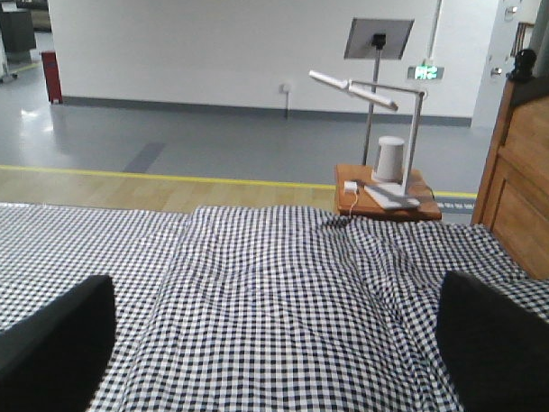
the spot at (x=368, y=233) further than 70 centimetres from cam yes
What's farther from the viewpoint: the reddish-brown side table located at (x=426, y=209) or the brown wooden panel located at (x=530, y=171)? the reddish-brown side table
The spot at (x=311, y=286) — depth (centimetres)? 111.9 centimetres
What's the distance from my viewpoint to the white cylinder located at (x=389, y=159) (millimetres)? 1913 millimetres
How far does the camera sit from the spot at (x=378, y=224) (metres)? 1.533 metres
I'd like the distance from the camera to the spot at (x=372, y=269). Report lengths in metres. 1.260 metres
